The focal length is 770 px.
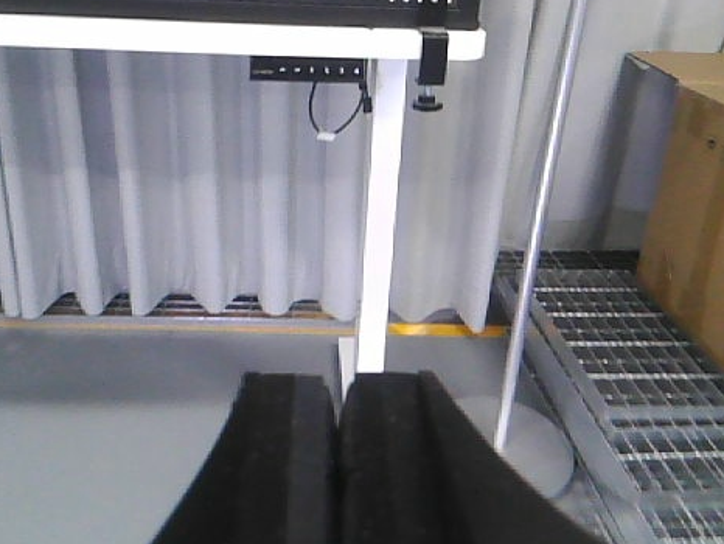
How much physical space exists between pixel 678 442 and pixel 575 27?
27.90 inches

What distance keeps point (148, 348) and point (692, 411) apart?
1.104 metres

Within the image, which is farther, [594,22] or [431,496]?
[594,22]

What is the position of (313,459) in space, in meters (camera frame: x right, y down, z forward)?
(-0.006, 0.023, 0.095)

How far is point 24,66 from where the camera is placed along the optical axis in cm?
149.0

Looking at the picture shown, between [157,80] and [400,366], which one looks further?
[400,366]

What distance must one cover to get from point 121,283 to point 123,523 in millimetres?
668

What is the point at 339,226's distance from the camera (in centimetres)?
173.6

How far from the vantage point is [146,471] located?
1397 mm

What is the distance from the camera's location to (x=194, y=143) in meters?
1.608

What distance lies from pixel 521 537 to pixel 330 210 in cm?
165.7

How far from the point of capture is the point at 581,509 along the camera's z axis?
4.537ft

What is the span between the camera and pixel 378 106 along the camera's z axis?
3.638ft

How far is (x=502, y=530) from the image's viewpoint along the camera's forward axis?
79 millimetres

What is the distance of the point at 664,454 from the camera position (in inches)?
51.46

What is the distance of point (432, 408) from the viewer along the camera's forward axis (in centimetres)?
10.6

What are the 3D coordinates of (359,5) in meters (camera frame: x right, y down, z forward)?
(-0.002, -0.298, 0.842)

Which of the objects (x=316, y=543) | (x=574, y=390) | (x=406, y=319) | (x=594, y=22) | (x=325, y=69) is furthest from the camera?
(x=406, y=319)

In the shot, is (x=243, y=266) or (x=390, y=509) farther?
(x=243, y=266)

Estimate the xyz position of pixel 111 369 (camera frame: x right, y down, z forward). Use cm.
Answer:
(-53.6, 20.7, 164.7)

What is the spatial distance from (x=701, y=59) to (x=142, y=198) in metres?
1.244

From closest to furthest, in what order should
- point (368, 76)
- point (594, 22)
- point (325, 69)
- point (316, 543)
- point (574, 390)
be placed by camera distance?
1. point (316, 543)
2. point (325, 69)
3. point (368, 76)
4. point (574, 390)
5. point (594, 22)

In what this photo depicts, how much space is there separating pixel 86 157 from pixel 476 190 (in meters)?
0.847
